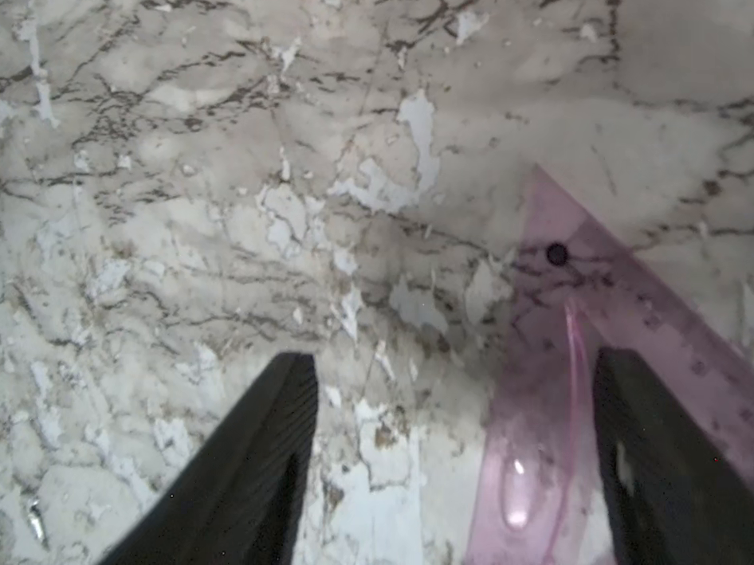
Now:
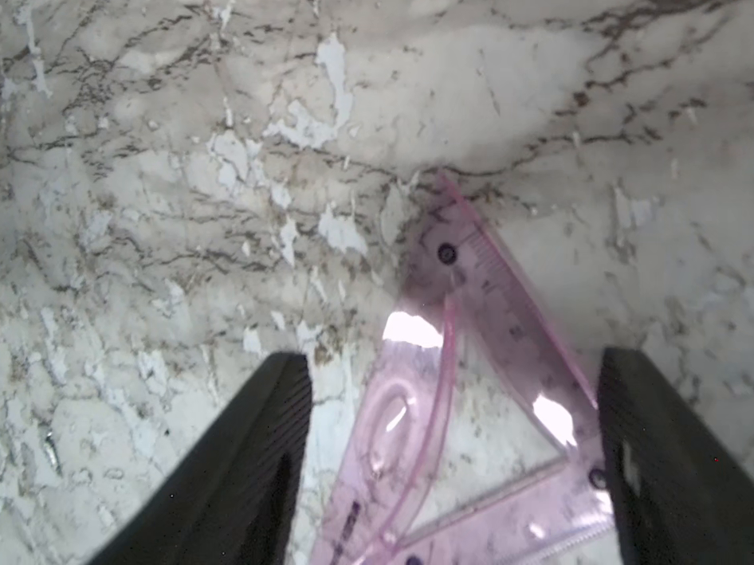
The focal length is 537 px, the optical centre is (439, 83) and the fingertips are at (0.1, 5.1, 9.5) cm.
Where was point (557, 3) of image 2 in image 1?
[691, 84]
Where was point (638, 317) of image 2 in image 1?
out of view
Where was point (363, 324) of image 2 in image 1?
[437, 407]
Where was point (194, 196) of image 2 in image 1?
[237, 253]
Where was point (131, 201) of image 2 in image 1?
[156, 252]
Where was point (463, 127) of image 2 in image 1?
[571, 205]
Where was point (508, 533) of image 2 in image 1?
out of view
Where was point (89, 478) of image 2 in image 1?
[84, 553]
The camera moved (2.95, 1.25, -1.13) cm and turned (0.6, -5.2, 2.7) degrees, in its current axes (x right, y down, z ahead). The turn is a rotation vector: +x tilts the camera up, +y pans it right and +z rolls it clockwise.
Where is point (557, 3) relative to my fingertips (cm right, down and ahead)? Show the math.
In image 1: (691, 84)
Lens distortion: small
With the camera's turn undone = (691, 84) rotated by (-0.6, 5.2, -2.7) degrees = (753, 76)
Shift in x = 753 − 557 = 196 px
Pixels from centre = 753 − 439 = 314 px
Depth = (focal length × move right − pixels from centre × move ahead) ÷ shift = (537 × 2.95 − 314 × (-1.13)) ÷ 196 = (1584.15 − (-354.82)) ÷ 196 = 1938.97 ÷ 196 = 9.9 cm
Right of the camera = (x − centre x) × depth ÷ focal length = (557 − 439) × 9.9 ÷ 537 = 2.2 cm
Down from the camera = (y − centre y) × depth ÷ focal length = (3 − 83) × 9.9 ÷ 537 = -1.5 cm
Offset = (right, down, depth) − fingertips = (2.2, -1.5, 9.9) − (0.1, 5.1, 9.5) = (2.1, -6.6, 0.4) cm
Would the fingertips close on that exact spot? no
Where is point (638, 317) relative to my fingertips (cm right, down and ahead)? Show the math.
In image 1: out of view, so can't triangulate
Estimated depth ≈ 9.7 cm
Right of the camera ≈ 3.6 cm
Down from the camera ≈ 3.9 cm
Offset = (right, down, depth) − fingertips = (3.6, 3.9, 9.7) − (0.1, 5.1, 9.5) = (3.5, -1.2, 0.2) cm
Would the fingertips close on that exact spot? maybe
